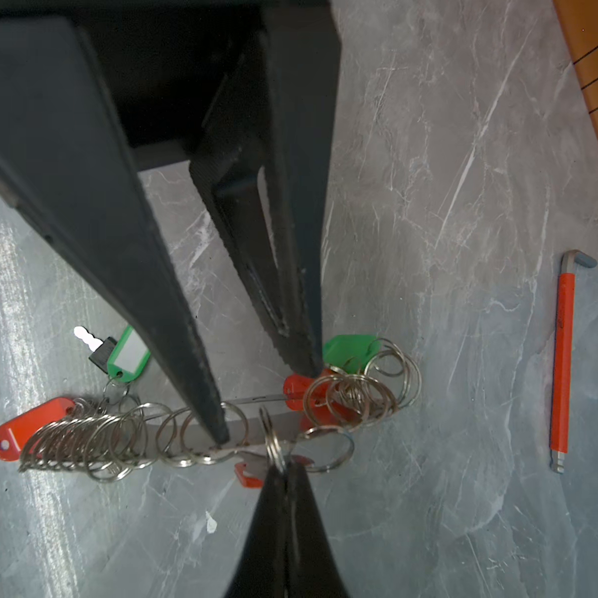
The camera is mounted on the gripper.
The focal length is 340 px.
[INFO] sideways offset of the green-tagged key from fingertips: 4.0 in to the left.
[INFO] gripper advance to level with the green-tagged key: 4.7 in.
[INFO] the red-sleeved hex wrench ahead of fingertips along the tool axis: 8.7 in.
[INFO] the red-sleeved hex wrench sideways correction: 11.6 in to the right.
